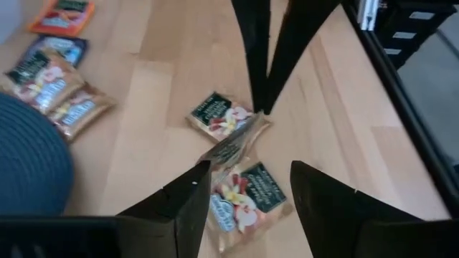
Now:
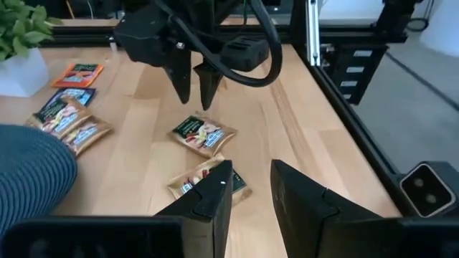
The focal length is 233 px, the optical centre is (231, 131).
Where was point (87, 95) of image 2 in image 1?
[77, 50]
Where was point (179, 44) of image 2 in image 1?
moved
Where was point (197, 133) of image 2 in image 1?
[224, 120]
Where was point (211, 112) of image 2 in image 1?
[241, 88]
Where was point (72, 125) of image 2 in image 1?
[59, 96]
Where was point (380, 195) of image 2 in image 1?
hidden
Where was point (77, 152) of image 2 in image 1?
[69, 136]
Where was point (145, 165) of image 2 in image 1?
[159, 161]
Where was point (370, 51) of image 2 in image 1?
[432, 14]
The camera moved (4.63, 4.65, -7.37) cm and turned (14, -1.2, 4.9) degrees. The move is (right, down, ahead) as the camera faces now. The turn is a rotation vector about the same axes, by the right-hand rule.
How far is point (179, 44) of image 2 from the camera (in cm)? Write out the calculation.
Same point in image 1: it moved, so can't triangulate
Estimated depth ≈ 22.5 cm
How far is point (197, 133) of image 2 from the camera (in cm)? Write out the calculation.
Same point in image 1: (224, 120)
Lens distortion: small
With the camera's turn undone = (224, 120) rotated by (-14, 1.2, -4.9) degrees = (230, 178)
Parallax in y = 178 - 133 = 45 px
Pixels from centre = 178 - 131 = 47 px
Depth = (focal length · move down - pixels from centre · move ahead) / parallax = (233 · 4.65 - 47 · (-7.37)) / 45 = (1083.45 - (-346.39)) / 45 = 1429.84 / 45 = 31.8 cm
